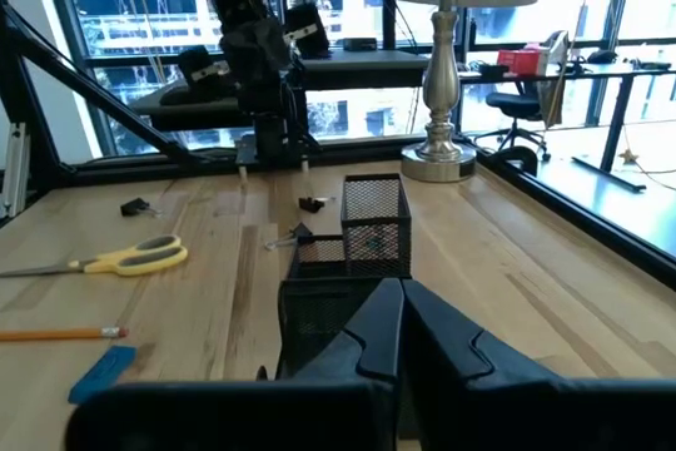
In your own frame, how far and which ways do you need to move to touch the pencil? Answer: Left by 227 millimeters, then down by 146 millimeters, then forward by 189 millimeters.
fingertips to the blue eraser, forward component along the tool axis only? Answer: Roughly 140 millimeters.
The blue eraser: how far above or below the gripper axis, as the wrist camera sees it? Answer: Down by 151 millimeters.
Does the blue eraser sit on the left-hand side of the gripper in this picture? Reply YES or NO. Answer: YES.
